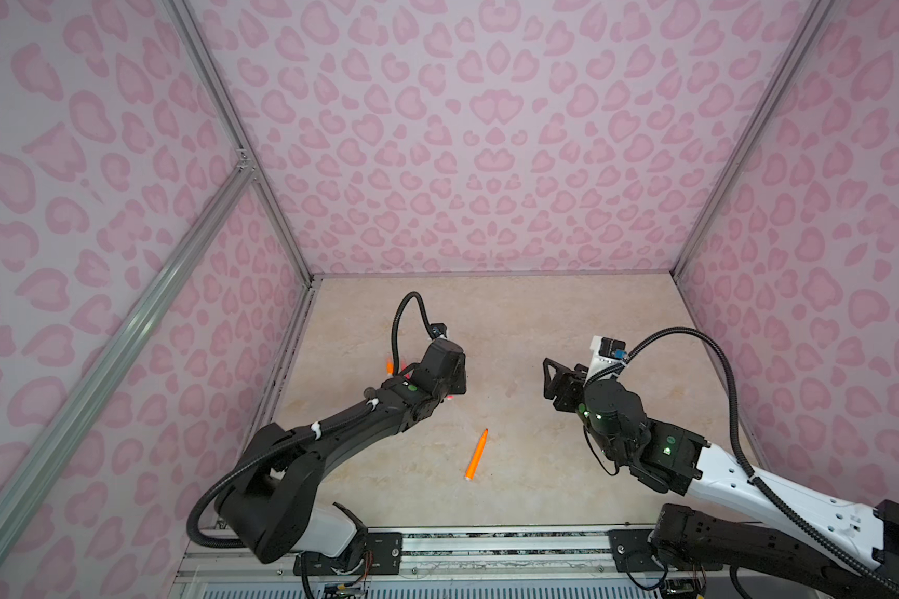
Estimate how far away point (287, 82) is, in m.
0.842
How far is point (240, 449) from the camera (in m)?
0.933
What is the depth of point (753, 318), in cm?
95.1
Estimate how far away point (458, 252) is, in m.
1.208
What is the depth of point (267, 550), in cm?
42.2
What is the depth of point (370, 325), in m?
1.114
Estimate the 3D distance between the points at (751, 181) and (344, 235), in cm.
107.8
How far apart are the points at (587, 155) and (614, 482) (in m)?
0.771
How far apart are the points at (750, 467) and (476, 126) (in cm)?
83.5
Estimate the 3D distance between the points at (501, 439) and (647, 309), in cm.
59.7
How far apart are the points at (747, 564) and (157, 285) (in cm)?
103.3
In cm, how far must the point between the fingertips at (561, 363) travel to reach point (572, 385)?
11.0
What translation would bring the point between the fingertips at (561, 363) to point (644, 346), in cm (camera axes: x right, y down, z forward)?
9.8, -4.6, -13.6
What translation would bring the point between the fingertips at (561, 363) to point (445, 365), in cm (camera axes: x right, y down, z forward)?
-21.5, -0.5, -5.7
